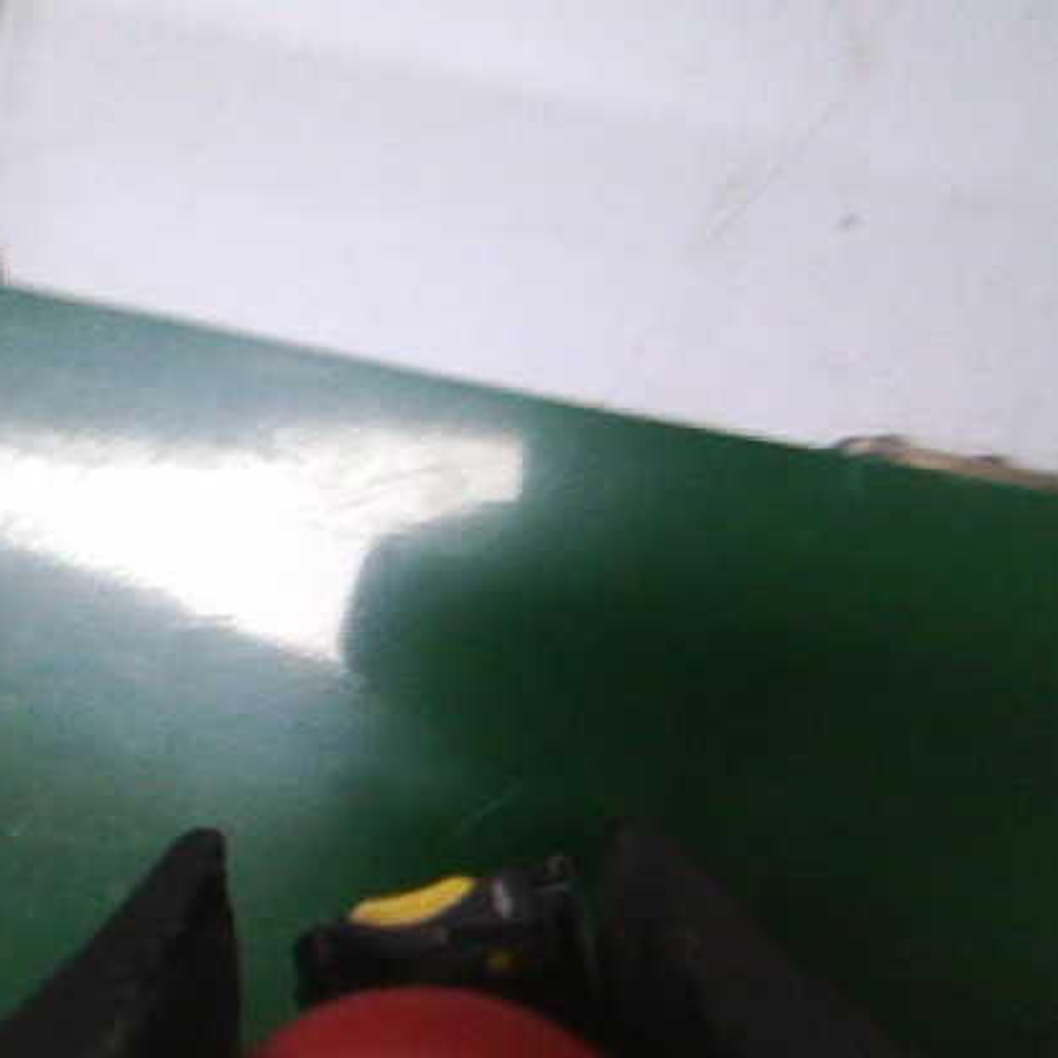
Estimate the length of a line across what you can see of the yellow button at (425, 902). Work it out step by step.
Actual span ≈ 1.0 cm
Endpoints: (354, 922), (469, 890)
Span in pixels = √((469 − 354)² + (922 − 890)²) = 119 px
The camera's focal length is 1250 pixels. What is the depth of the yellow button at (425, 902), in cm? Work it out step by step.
Depth = focal length × actual span ÷ span in pixels = 1250 × 1.0 ÷ 119 = 10.5 cm
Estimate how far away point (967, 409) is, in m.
0.254
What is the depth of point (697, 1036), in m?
0.084
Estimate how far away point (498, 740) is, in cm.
18.7
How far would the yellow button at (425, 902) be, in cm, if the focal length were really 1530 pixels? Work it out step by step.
Depth = focal length × actual span ÷ span in pixels = 1530 × 1.0 ÷ 119 = 12.9 cm
